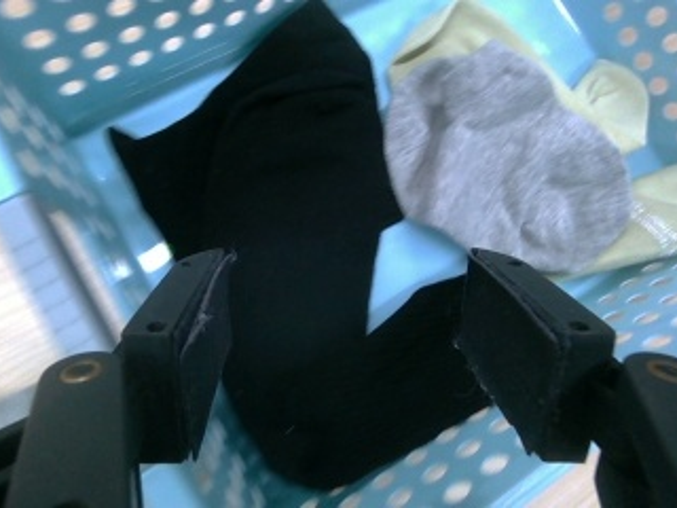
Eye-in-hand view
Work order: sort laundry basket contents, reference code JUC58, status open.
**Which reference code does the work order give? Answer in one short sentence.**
The work order gives the reference code JUC58.

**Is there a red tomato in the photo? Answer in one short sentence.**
No, there is no red tomato in the photo.

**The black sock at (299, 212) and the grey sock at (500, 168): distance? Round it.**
9 cm

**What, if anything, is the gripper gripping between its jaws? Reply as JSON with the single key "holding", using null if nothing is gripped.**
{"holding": null}

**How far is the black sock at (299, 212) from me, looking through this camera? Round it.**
20 cm

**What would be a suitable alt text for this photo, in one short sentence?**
An open gripper hovers over black, grey and pale yellow fabric items in a blue perforated basket.

